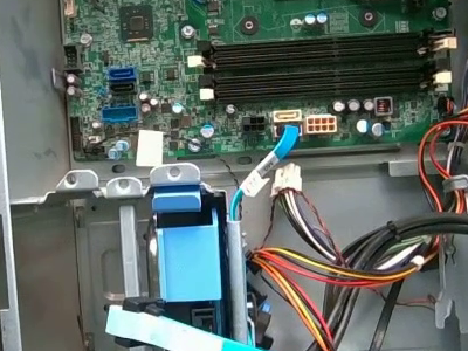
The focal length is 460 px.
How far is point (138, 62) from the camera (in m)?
0.305
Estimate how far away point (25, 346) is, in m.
0.216
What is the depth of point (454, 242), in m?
0.259
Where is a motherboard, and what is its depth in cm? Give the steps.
Location: (218, 33)
Edge pixels: (63, 38), (442, 38)
Size in pixels = 442 - 63 = 379 px
Physical size ≈ 24.0 cm
Depth = focal length * physical size / size in pixels = 460 * 24.0 / 379 = 29.1 cm
